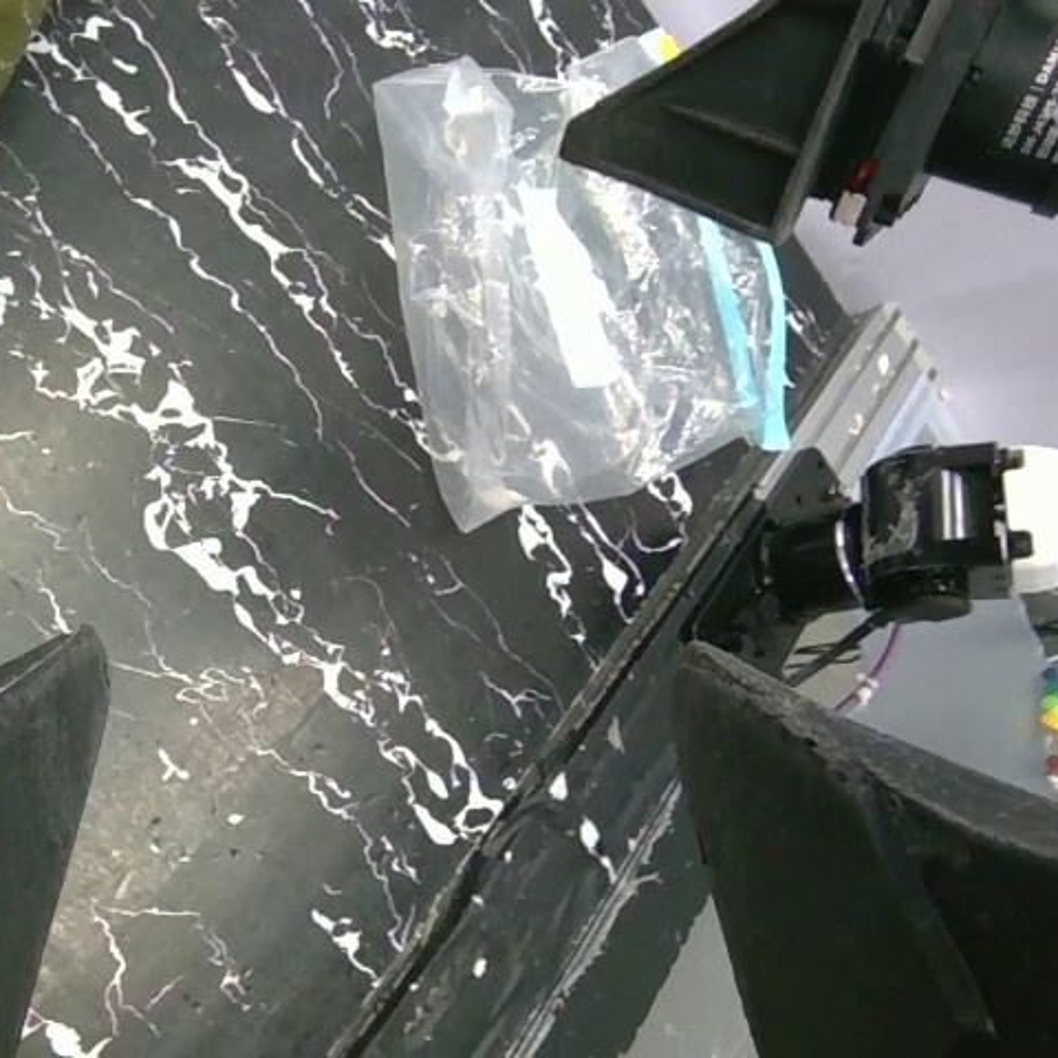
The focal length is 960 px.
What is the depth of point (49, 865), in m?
0.127
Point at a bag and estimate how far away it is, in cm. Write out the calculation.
Location: (596, 318)
Edge pixels: (556, 80), (623, 491)
Size in pixels = sqrt((623 - 556)^2 + (491 - 80)^2) = 416 px
Actual size: about 23.8 cm
Distance = focal length * actual size / size in pixels = 960 * 23.8 / 416 = 54.9 cm
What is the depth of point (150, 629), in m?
0.384
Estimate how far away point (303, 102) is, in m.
0.484
